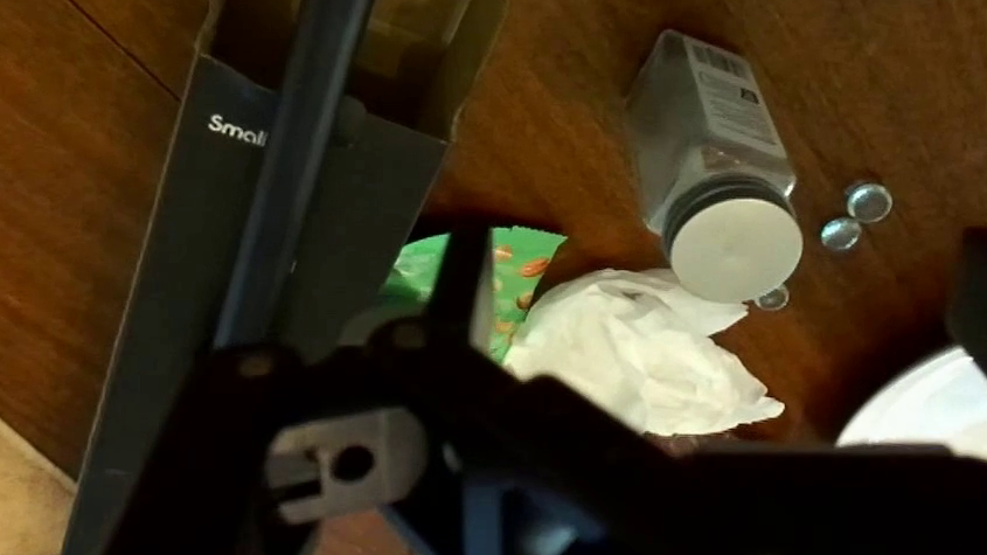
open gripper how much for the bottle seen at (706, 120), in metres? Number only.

0.053

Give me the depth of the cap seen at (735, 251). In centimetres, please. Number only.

27.2

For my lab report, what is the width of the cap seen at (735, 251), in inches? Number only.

1.6

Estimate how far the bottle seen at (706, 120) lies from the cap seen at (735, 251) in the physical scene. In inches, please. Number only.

1.8

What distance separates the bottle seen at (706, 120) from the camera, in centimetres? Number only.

28.9

